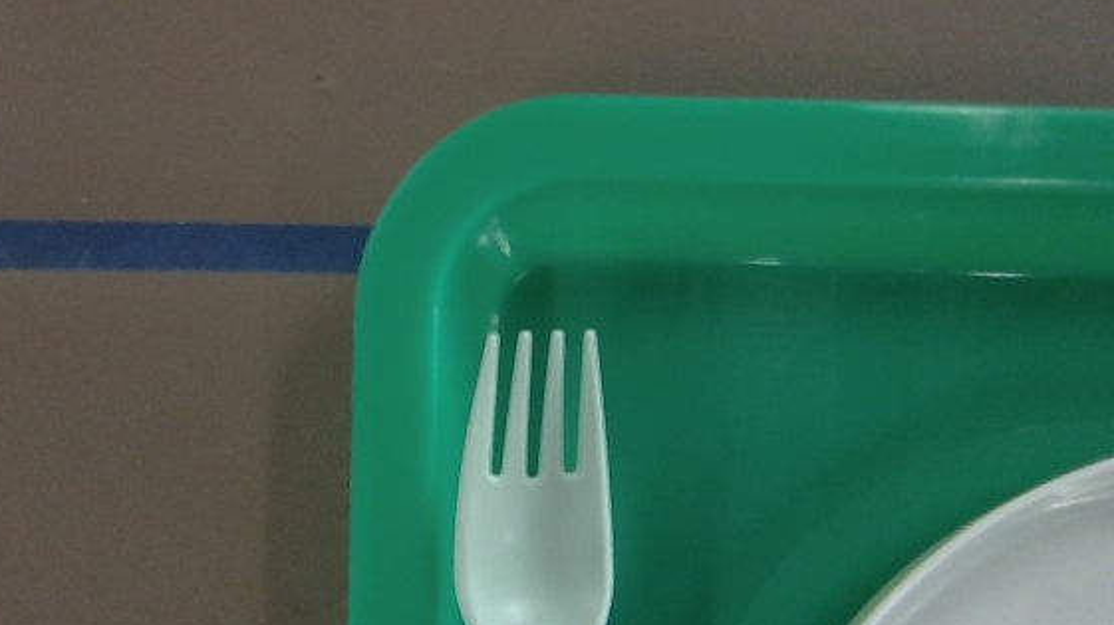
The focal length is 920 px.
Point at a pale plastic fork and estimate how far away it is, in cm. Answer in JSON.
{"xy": [537, 546], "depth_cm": 15.3}
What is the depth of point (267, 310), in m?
0.188
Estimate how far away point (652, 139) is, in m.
0.154
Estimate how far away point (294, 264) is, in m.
0.188
